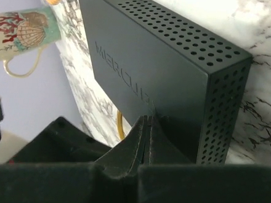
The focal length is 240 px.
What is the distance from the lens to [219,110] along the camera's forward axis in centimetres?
10.4

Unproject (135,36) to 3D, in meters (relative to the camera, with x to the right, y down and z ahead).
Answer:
(0.000, -0.035, 0.131)

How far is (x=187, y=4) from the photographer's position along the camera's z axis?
11.9cm

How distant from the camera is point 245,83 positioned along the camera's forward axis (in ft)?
0.34

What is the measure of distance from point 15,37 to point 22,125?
0.34 m

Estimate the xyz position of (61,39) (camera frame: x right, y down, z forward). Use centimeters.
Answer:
(-16.2, -13.7, 54.2)

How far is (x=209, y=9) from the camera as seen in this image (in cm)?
10.7

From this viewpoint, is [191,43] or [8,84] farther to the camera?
[8,84]

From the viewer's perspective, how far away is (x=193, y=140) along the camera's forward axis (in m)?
0.11

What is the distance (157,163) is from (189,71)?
40mm

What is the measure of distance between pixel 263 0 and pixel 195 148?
0.07 metres

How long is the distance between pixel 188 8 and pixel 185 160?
7.8cm

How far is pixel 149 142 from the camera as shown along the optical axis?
10.0 centimetres

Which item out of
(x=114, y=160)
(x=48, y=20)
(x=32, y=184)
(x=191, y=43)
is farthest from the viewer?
(x=48, y=20)

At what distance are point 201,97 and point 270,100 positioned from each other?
3.0 centimetres

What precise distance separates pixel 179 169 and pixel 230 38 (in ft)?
0.28

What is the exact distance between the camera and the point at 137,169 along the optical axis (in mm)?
73

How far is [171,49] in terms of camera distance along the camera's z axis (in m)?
0.10

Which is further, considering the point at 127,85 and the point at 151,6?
the point at 127,85

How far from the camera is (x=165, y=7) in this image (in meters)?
0.14

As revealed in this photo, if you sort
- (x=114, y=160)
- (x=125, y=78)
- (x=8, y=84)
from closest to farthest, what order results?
(x=114, y=160) < (x=125, y=78) < (x=8, y=84)

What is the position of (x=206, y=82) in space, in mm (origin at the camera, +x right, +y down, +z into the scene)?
(27, -7, 89)

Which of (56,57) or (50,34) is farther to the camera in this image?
(56,57)
